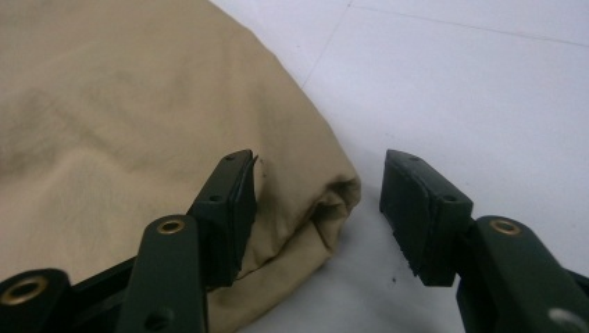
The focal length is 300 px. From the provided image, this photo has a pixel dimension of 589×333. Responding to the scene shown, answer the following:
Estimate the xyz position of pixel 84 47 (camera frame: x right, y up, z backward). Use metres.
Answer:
(-0.114, 0.064, -0.163)

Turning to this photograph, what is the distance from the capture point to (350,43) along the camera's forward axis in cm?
15.4

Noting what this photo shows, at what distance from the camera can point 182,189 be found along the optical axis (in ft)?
0.338

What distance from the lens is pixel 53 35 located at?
17.1 cm

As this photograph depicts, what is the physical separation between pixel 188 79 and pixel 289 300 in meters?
0.106

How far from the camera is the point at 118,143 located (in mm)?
118

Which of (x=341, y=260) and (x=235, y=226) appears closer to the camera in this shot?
(x=235, y=226)

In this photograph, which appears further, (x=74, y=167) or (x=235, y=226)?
(x=74, y=167)

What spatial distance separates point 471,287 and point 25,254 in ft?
0.421

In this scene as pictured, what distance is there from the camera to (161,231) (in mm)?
66

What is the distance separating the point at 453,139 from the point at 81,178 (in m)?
0.143

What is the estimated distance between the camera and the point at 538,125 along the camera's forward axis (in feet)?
0.395

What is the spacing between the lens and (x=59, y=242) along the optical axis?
97mm

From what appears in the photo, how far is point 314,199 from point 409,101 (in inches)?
2.95

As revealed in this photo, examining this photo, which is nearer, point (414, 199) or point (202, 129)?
point (414, 199)

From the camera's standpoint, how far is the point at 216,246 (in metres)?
0.070

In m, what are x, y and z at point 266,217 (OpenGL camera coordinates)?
(-0.008, -0.015, -0.092)

